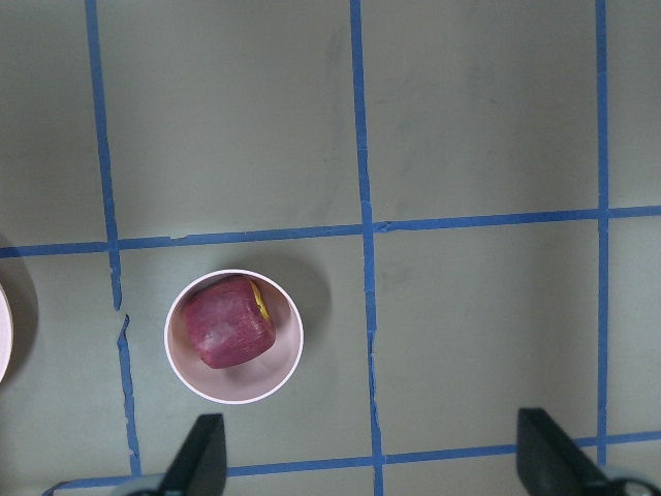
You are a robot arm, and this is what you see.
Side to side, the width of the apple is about 7.0 cm.
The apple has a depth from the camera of 40.6 cm.
